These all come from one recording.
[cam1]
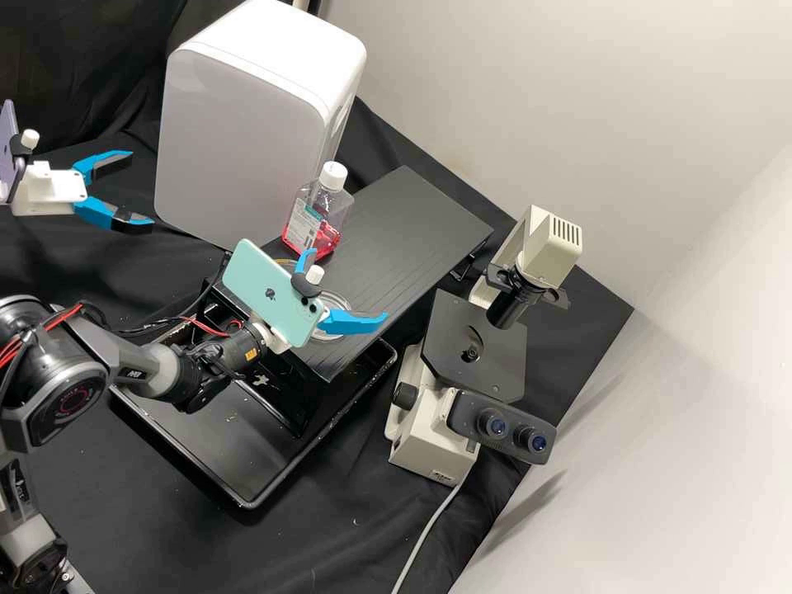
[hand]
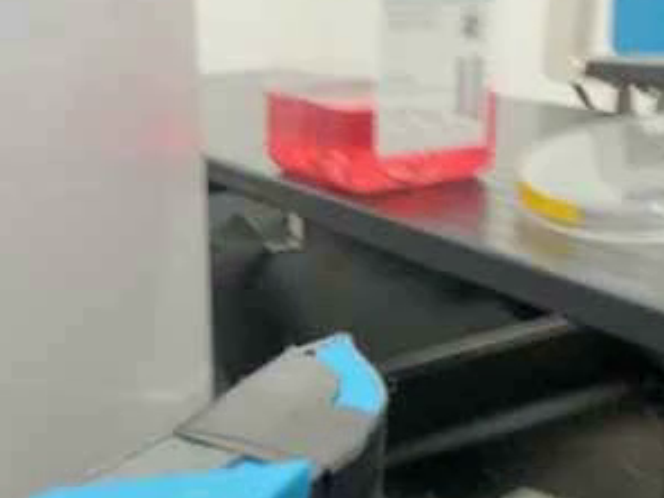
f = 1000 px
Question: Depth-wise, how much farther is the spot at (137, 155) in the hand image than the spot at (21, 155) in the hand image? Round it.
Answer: 0.05 m

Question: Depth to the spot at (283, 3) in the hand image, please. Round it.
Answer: 0.42 m

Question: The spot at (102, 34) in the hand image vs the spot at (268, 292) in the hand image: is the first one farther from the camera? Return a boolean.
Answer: false

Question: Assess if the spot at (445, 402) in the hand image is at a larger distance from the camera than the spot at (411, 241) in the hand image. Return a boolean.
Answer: true

